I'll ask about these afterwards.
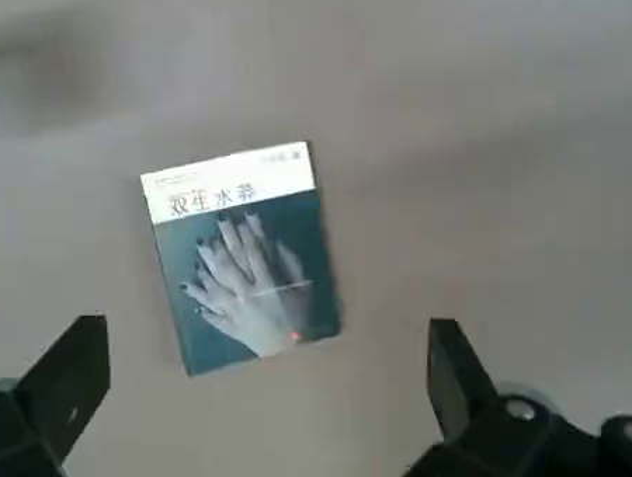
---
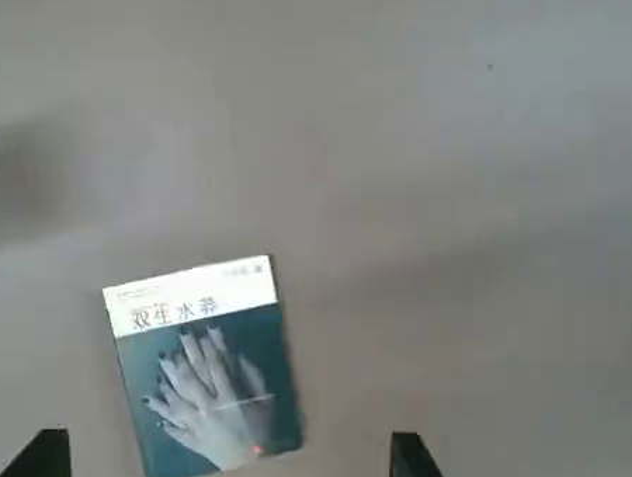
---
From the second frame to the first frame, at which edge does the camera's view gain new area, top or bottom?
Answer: Bottom.
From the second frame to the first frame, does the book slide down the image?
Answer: No.
